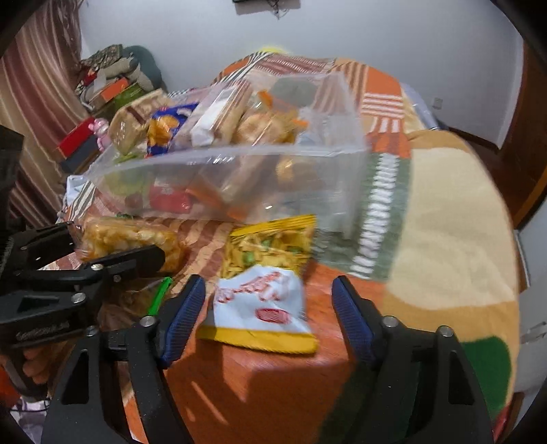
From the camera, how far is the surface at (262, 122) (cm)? 14.8 cm or so.
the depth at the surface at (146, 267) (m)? I'd estimate 0.117 m.
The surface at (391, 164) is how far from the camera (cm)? I'd say 16.0 cm.
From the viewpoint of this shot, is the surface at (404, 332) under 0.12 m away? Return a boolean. True
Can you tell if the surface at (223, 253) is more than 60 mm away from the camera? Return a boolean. True
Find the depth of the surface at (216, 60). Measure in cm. Depth: 113.9 cm.
